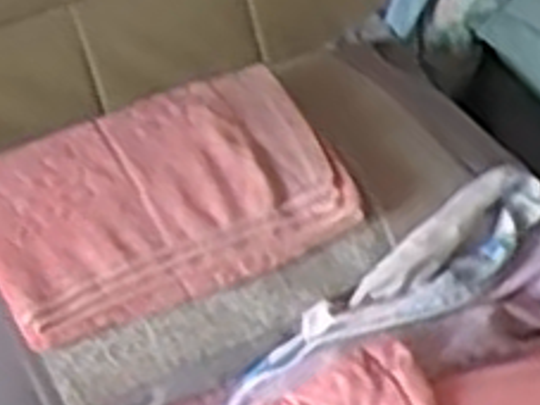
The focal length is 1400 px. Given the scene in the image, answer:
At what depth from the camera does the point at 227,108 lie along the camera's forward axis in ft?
4.564

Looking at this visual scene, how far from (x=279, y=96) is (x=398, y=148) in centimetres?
13.5

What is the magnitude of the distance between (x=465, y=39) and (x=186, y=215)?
51.3cm

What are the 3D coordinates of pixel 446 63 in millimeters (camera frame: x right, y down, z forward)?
(215, -169, 1708)

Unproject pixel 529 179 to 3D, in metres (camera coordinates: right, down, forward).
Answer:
(0.260, -0.023, 1.393)

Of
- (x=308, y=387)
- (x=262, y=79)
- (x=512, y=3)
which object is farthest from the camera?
(x=512, y=3)

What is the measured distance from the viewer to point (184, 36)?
1.680 meters

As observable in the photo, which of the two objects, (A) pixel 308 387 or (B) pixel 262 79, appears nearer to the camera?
(A) pixel 308 387

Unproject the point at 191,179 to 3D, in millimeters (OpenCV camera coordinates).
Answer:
(-77, -22, 1374)

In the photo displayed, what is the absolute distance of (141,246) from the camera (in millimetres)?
1294

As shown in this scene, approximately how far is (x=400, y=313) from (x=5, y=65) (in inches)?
21.76

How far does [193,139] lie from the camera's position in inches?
54.40

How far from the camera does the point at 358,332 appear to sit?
1.364 metres

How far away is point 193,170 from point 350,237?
167 mm

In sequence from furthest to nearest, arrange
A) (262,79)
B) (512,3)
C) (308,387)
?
(512,3) > (262,79) > (308,387)

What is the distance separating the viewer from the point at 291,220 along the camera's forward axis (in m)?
1.337

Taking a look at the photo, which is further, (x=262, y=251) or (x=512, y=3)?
(x=512, y=3)

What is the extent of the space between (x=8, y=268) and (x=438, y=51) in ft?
2.135

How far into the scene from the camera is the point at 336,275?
1.355m

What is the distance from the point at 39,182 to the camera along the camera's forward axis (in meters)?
1.360

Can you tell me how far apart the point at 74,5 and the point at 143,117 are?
0.294m

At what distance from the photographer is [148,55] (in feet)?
5.474

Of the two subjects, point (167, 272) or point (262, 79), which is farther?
point (262, 79)
